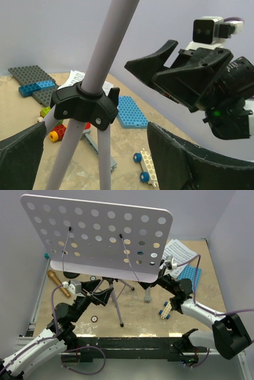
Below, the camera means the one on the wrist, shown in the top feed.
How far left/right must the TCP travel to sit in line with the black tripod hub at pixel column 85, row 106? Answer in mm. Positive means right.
-10
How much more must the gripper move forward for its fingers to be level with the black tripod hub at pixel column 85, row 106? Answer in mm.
17
